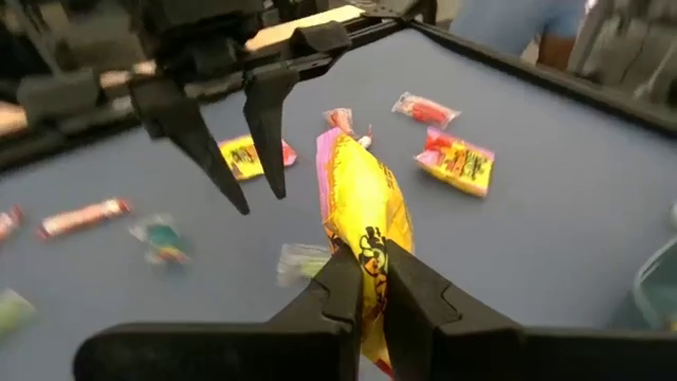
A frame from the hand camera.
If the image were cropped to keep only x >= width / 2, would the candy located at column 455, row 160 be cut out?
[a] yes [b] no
b
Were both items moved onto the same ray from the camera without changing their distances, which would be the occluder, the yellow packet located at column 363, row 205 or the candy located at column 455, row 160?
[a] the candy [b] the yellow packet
b
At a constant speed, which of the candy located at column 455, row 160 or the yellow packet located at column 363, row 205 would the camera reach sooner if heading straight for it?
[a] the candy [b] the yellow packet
b
